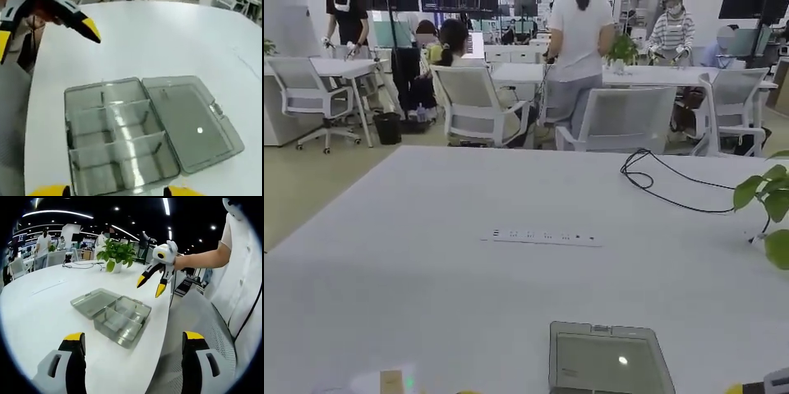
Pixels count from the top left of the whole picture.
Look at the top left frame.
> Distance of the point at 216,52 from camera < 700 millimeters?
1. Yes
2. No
1
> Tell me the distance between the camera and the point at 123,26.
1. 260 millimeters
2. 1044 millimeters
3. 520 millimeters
3
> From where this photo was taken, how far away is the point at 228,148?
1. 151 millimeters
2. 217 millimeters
2
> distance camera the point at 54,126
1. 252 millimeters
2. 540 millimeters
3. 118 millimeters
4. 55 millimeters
1
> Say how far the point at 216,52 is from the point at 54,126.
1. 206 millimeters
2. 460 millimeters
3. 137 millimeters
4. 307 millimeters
2
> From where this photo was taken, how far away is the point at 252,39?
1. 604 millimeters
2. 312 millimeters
1
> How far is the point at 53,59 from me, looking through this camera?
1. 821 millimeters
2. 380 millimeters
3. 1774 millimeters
2
